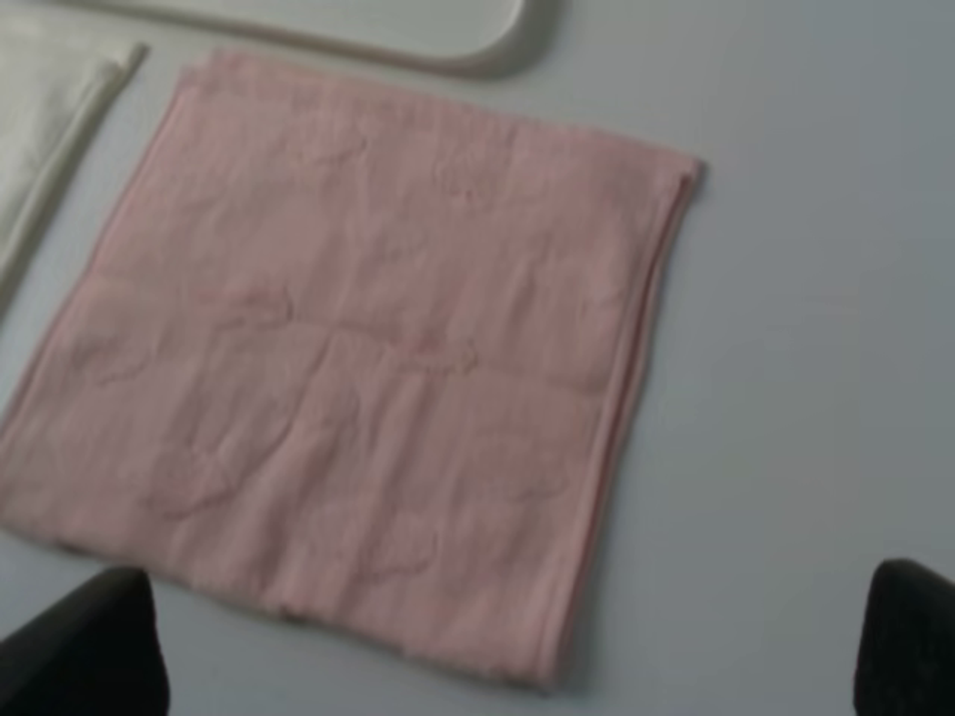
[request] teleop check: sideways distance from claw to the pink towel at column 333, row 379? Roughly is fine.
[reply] 0.06 meters left
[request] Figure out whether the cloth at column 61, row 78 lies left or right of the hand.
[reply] left
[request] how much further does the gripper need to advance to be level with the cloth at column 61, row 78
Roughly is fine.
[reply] 0.37 meters
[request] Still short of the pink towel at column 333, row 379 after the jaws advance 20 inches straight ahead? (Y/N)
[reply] N
